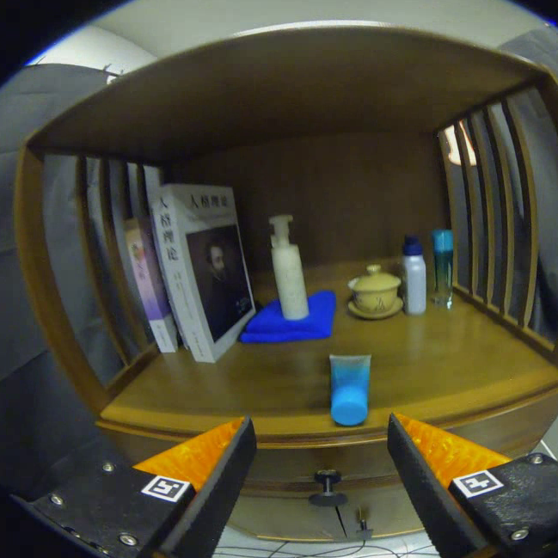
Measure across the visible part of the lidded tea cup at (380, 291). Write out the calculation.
Real size ≈ 7.2 cm
Opposite edges: (350, 291), (399, 291)
Apparent size = 399 - 350 = 49 px
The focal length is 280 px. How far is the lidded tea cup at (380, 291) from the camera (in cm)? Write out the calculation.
Depth = focal length · real size / apparent size = 280 · 7.2 / 49 = 41.1 cm
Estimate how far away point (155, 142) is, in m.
0.292
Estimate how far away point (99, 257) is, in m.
0.273
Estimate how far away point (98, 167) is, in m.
0.252
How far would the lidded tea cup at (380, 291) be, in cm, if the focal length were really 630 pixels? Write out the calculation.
Depth = focal length · real size / apparent size = 630 · 7.2 / 49 = 92.6 cm
